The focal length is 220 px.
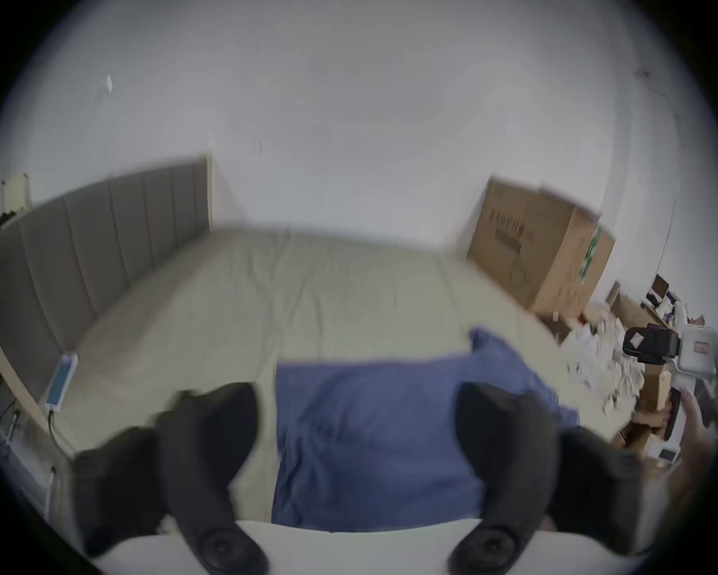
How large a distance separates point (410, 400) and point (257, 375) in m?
0.28

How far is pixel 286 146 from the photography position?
89.6 centimetres

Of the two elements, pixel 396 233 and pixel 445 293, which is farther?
pixel 396 233

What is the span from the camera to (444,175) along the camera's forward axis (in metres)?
1.03

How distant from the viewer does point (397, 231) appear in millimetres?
1175

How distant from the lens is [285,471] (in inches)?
8.90

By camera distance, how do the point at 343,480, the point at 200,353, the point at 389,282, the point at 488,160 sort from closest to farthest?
the point at 343,480 → the point at 200,353 → the point at 389,282 → the point at 488,160

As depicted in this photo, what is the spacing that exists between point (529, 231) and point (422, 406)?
35.62 inches

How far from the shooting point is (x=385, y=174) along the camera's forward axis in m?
1.01

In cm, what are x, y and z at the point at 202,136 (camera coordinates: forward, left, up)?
(78.5, 80.8, 78.8)

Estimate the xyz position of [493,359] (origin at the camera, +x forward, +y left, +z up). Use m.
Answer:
(0.479, -0.340, -0.181)

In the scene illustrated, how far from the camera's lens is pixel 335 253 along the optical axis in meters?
0.89

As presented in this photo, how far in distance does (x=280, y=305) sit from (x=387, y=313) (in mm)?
287

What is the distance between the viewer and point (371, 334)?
518mm

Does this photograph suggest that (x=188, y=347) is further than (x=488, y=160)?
No

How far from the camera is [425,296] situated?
2.381 ft

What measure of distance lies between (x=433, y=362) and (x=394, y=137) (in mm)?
1005

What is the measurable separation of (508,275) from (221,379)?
114.4 cm

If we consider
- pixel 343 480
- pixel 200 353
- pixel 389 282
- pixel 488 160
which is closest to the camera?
pixel 343 480

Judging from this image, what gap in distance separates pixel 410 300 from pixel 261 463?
23.05 inches

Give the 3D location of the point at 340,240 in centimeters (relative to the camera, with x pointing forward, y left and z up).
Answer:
(105.1, 8.7, 22.6)

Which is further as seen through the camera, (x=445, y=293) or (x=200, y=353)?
(x=445, y=293)

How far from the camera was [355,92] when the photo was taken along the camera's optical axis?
781mm
